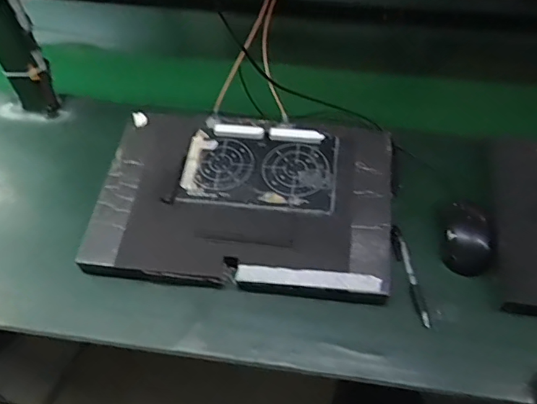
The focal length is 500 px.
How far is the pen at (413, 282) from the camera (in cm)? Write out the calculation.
Edges: (392, 226), (430, 328)
Real span parallel to the image plane ~ 13.6 cm
Apparent span = sqrt((430 - 392)**2 + (328 - 226)**2) = 109 px
Depth = focal length * real span / apparent span = 500 * 13.6 / 109 = 62.4 cm
